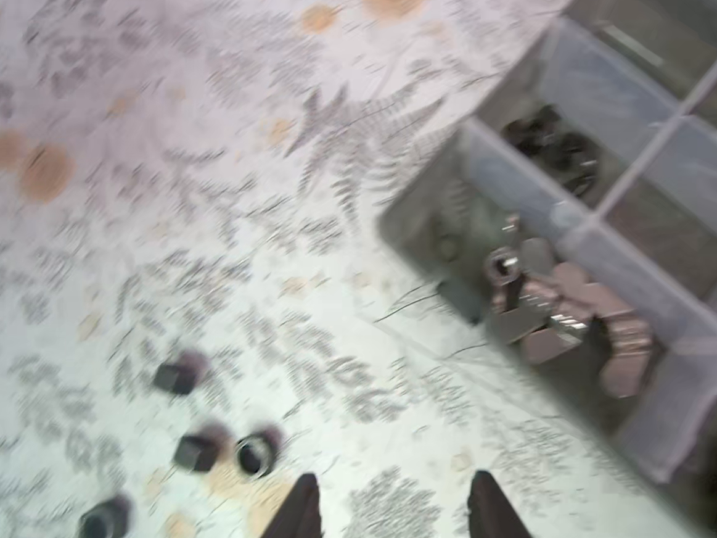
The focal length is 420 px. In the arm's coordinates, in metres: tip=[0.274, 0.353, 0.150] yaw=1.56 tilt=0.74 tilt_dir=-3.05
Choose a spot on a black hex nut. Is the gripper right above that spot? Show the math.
Black hex nut: at (198, 450)
Going straight down, the gripper lands at: (414, 431)
Offset right in the picture ~ -0.111 m
Offset up in the picture ~ -0.007 m
Picture right, in the arm's axes = (cos(yaw), sin(yaw)) = (cos(1.56), sin(1.56)) = (0.011, 1.000)
Picture up, in the arm's axes = (-sin(yaw), cos(yaw)) = (-1.000, 0.011)
Move = offset right * picture right + offset up * picture up = -0.111 * (0.011, 1.000) + (-0.007) * (-1.000, 0.011) = (0.006, -0.111) m
Target = tip + move = (0.274, 0.353) + (0.006, -0.111) = (0.280, 0.242) m
Distance to move = sqrt(0.006**2 + (-0.111)**2) = 0.111 m
Lined up (within 0.02 m)? 0.111 >= 0.02, so no
